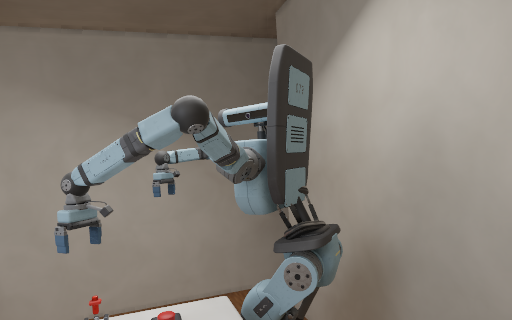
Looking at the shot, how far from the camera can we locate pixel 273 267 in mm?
3446

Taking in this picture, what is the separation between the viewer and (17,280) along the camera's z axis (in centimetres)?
277.4

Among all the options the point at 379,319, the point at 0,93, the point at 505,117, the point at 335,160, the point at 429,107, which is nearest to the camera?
the point at 505,117

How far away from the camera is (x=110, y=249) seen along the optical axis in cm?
298.9

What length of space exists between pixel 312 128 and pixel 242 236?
1433 millimetres

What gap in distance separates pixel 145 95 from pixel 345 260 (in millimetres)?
2140

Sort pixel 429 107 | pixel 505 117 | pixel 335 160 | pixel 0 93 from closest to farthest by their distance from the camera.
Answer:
pixel 505 117, pixel 429 107, pixel 335 160, pixel 0 93

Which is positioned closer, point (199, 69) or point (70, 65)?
point (70, 65)

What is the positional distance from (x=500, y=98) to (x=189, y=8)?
7.290ft

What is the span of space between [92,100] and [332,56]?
2020 mm

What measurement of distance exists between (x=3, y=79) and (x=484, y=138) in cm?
321.1

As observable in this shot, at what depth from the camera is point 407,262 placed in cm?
161.2

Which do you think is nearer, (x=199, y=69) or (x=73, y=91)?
(x=73, y=91)

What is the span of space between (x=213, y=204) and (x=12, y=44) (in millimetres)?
2074

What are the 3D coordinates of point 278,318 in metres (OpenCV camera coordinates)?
(0.086, 0.606, 1.356)

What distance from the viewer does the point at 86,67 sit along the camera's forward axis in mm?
2956

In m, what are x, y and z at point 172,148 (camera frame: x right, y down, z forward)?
(-0.745, -0.103, 3.165)

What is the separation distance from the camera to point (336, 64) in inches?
81.32

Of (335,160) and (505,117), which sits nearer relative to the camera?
(505,117)

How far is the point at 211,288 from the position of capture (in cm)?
325.2

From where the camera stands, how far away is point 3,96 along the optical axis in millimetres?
2767

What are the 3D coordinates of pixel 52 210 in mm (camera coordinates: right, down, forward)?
(-1641, 407, 2859)

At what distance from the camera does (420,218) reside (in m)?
1.520
